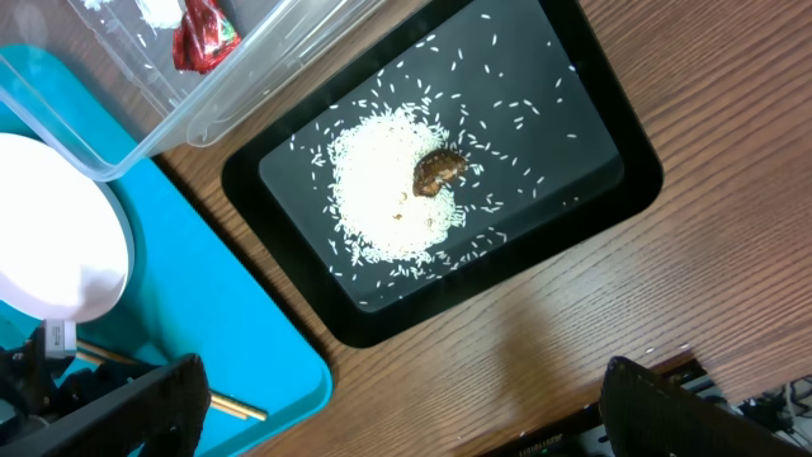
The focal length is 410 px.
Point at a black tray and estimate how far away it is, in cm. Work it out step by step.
Position in the image: (581, 146)
Endpoints: (375, 45), (495, 282)
Apparent size = sqrt((495 - 375)^2 + (282 - 45)^2) = 266 px
Actual size ≈ 19.8 cm
Depth = focal length * actual size / apparent size = 410 * 19.8 / 266 = 30.5 cm
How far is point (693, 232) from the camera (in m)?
0.31
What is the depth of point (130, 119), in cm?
34.5
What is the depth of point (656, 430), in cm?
7.6
